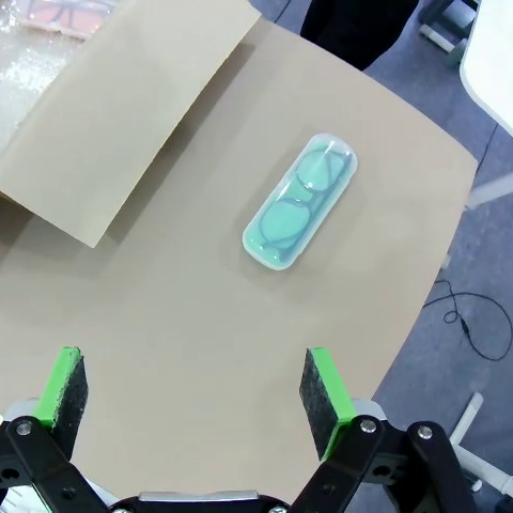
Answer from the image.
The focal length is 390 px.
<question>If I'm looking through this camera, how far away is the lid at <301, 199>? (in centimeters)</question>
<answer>39.7 centimeters</answer>
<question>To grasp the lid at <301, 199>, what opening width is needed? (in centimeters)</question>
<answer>6.2 centimeters</answer>
